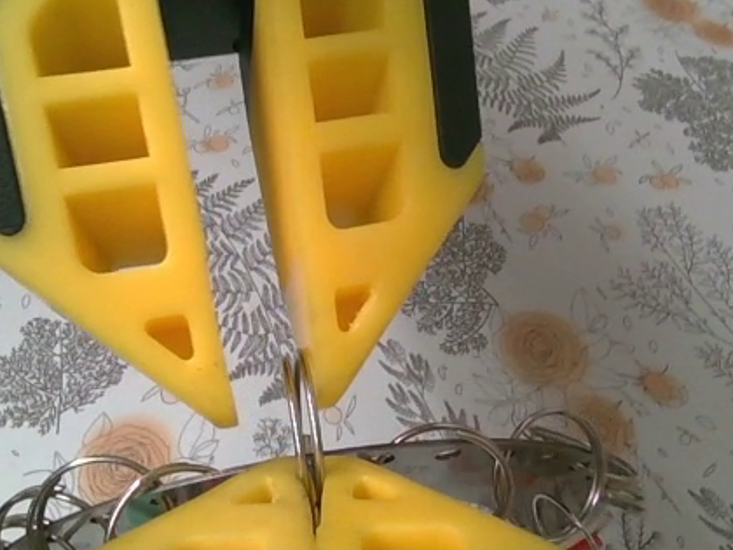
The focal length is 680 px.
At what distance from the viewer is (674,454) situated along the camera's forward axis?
30.7cm

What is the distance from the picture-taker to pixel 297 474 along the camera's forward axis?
0.09 meters

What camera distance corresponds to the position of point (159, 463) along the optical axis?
28.3 centimetres

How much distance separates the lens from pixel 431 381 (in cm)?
31.7

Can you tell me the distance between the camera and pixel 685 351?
33.8 centimetres

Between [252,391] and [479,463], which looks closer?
[479,463]

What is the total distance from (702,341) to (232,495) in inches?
12.44

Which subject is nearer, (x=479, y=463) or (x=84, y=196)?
(x=84, y=196)

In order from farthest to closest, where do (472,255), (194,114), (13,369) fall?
(194,114)
(472,255)
(13,369)

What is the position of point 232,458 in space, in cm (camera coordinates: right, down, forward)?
(-5.6, 7.7, 28.7)

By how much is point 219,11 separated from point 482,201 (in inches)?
10.91

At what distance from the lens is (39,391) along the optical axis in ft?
0.97

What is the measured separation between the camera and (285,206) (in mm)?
90

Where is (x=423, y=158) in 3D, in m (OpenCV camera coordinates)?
(0.007, -0.015, 0.089)

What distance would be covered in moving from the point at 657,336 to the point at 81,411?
0.887ft

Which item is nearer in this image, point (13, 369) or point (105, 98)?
point (105, 98)

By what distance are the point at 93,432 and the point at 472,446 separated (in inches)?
6.24

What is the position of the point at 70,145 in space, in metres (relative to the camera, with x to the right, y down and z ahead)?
(-0.038, -0.016, 0.083)

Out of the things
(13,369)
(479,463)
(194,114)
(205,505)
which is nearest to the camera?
(205,505)

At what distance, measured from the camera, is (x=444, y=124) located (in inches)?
3.51

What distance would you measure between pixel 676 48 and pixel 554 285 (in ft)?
0.78

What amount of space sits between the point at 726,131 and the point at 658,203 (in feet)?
0.28

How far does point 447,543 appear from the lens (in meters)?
0.07
